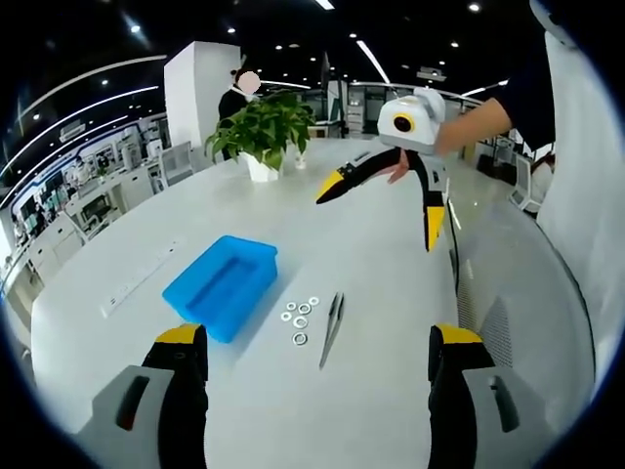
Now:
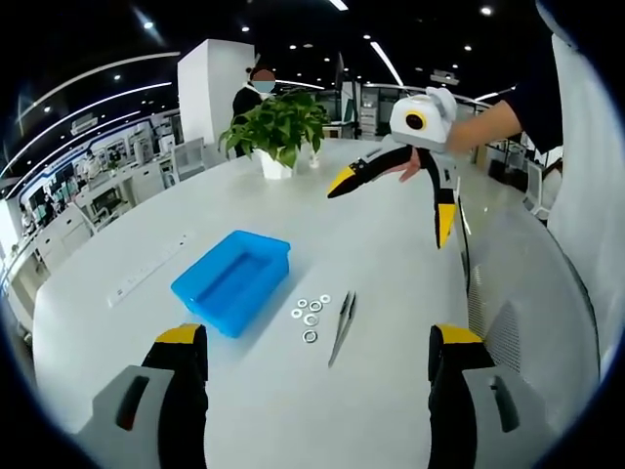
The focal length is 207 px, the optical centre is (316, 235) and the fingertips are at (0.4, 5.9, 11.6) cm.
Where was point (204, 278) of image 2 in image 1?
[195, 285]
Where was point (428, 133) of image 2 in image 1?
[416, 135]
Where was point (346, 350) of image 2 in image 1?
[336, 351]
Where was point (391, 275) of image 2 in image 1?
[379, 276]
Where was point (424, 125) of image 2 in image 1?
[412, 127]
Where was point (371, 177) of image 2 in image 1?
[360, 181]
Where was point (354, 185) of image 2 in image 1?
[343, 189]
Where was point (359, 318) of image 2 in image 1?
[348, 319]
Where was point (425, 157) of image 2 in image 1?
[413, 159]
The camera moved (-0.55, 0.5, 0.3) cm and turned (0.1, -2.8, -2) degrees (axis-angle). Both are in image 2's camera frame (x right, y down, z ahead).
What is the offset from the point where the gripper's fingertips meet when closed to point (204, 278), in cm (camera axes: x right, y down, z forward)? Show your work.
Same point in image 1: (195, 285)
Lens distortion: too large to triangulate
Depth by eye ~ 30.0 cm
Right of the camera ~ -18.5 cm
Down from the camera ~ 7.1 cm
Offset = (right, down, depth) - fingertips = (-18.5, 7.1, 30.0) - (0.4, 5.9, 11.6) = (-18.9, 1.2, 18.4) cm
Between the fingers? no
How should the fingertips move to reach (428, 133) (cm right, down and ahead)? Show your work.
Same point in image 1: (416, 135)
Lens distortion: too large to triangulate
Depth by eye ~ 19.8 cm
Right of the camera ~ 13.3 cm
Down from the camera ~ -12.2 cm
Offset = (right, down, depth) - fingertips = (13.3, -12.2, 19.8) - (0.4, 5.9, 11.6) = (12.9, -18.1, 8.2) cm
Between the fingers? no
